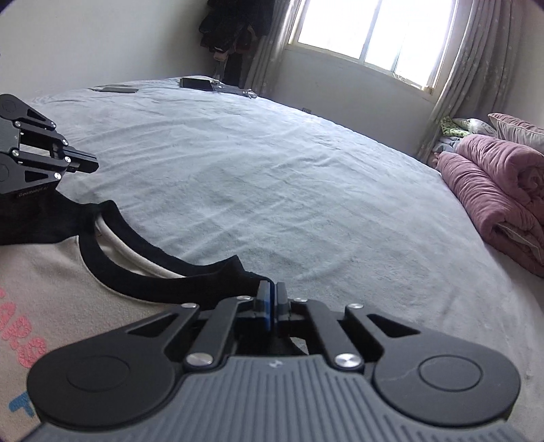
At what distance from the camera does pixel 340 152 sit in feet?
2.19

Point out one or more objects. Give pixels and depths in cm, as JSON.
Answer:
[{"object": "phone", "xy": [197, 83], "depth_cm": 116.5}, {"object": "shirt", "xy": [68, 306], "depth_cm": 13.1}, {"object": "bed", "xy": [306, 187], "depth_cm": 40.9}]

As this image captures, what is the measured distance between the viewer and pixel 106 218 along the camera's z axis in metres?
0.21

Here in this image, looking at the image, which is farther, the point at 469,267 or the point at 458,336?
the point at 469,267

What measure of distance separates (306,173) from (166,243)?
309 mm

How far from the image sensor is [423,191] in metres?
0.63

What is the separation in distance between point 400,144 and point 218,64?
1.83 metres

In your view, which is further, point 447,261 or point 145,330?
point 447,261

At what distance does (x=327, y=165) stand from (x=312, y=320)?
501mm

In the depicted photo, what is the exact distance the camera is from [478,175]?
0.61 metres

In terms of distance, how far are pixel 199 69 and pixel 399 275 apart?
2470 millimetres

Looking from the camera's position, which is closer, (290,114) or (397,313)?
(397,313)

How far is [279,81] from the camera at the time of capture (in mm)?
2099

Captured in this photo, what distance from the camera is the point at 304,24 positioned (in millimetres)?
1869

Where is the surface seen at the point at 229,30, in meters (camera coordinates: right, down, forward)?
(-0.369, -1.639, 1.632)

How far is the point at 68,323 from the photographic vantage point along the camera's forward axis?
0.12m

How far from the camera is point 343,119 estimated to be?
6.687ft

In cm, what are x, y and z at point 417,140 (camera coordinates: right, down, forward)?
(122.3, -72.3, 181.3)
